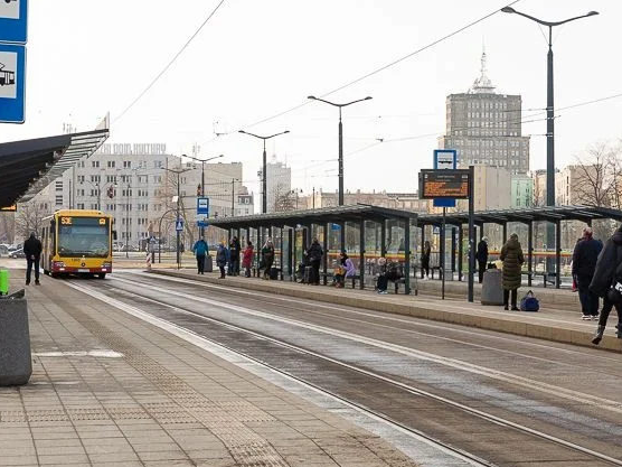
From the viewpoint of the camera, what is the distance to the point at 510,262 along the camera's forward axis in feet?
85.5

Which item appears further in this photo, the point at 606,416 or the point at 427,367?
the point at 427,367

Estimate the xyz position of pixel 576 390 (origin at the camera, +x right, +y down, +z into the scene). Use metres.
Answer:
(2.69, 1.59, 12.44)

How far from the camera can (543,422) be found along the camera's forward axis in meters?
10.1

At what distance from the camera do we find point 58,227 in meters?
51.7

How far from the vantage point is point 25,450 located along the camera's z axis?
8.00m

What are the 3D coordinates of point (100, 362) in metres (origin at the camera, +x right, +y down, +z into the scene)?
(-2.47, 1.51, 14.58)

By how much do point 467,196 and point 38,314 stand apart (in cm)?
1099

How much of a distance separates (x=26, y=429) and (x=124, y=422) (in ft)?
2.62

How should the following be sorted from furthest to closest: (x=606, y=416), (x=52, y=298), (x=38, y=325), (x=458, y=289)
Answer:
(x=458, y=289)
(x=52, y=298)
(x=38, y=325)
(x=606, y=416)

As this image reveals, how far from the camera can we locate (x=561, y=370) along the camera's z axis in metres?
14.5

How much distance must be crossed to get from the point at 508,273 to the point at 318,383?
546 inches

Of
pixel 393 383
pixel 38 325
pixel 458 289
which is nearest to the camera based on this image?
pixel 393 383

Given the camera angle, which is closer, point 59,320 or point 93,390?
point 93,390

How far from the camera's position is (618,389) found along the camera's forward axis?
495 inches

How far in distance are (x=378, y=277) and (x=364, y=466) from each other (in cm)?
2973

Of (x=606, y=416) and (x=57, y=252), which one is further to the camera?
(x=57, y=252)

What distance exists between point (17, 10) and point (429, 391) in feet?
18.3

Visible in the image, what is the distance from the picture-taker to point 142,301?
105ft

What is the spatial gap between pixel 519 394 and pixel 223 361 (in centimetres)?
420

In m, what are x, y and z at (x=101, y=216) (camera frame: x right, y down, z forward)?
(-8.82, -0.71, 52.30)

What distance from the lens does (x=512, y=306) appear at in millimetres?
26733

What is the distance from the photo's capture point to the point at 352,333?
21.0 metres
